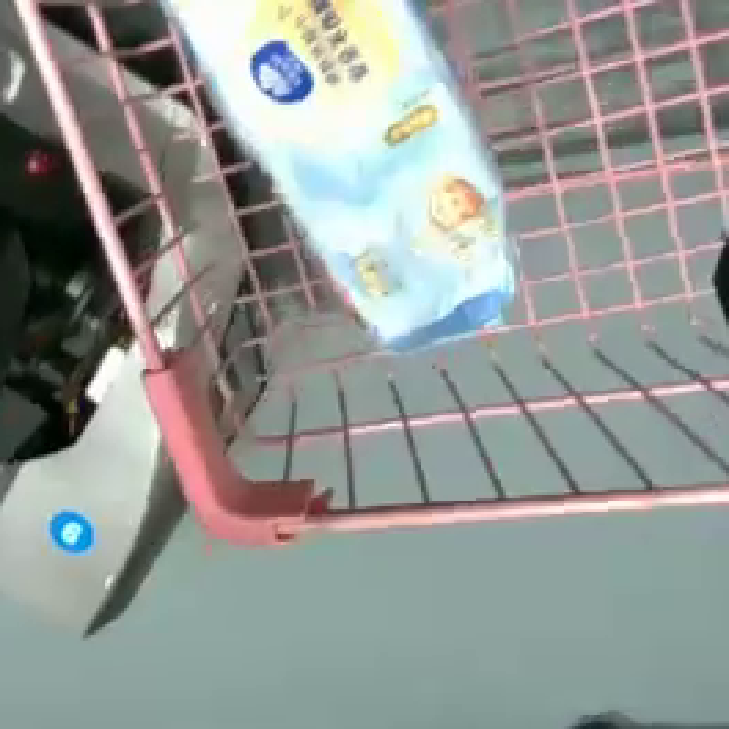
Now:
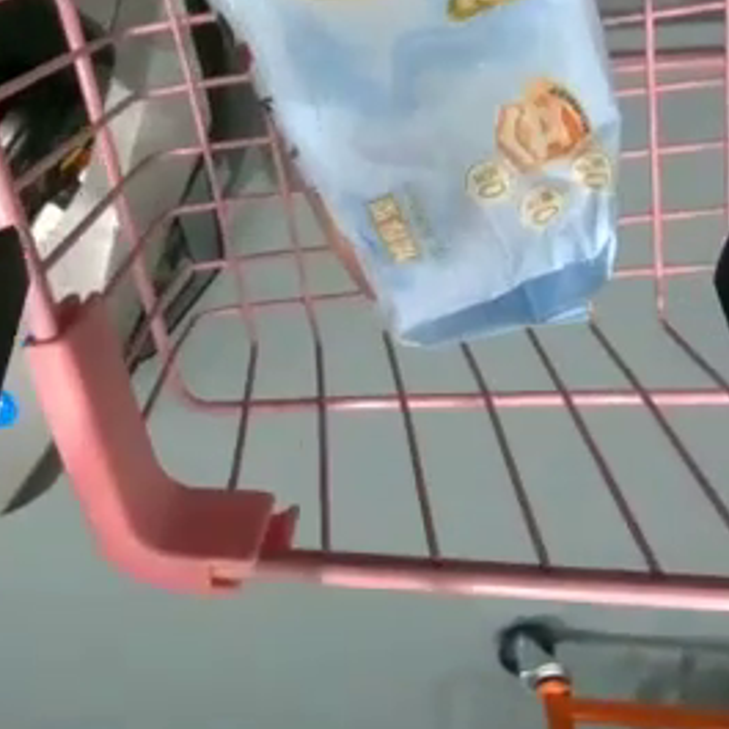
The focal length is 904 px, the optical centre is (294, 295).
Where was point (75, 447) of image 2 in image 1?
[176, 441]
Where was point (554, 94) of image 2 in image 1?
[458, 183]
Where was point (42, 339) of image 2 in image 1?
[155, 369]
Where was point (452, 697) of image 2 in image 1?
out of view
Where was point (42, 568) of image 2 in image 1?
[118, 703]
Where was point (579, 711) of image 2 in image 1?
out of view
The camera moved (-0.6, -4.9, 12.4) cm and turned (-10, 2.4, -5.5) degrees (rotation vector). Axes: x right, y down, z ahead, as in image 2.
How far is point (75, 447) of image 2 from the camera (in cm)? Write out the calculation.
Same point in image 1: (176, 441)
Lens distortion: small
Without the rotation = (176, 441) rotated by (10, -2.4, 5.5) degrees = (133, 269)
Disparity in y = 269 − 447 = -178 px
Pixels from centre = 269 − 295 = -26 px
Depth = (focal length × move down − pixels from centre × move ahead) ÷ disparity = (904 × (-4.9) − (-26) × 12.4) ÷ (-178) = (-4429.6 − (-322.4)) ÷ (-178) = -4107.2 ÷ (-178) = 23.1 cm
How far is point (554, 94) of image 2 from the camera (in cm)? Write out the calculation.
Same point in image 1: (458, 183)
Lens distortion: small
Without the rotation = (458, 183) rotated by (10, -2.4, 5.5) degrees = (442, 34)
Disparity in x = 442 − 554 = -112 px
Pixels from centre = 442 − 294 = 148 px
Depth = (focal length × move right − pixels from centre × move ahead) ÷ disparity = (904 × (-0.6) − 148 × 12.4) ÷ (-112) = (-542.4 − 1835.2) ÷ (-112) = -2377.6 ÷ (-112) = 21.2 cm
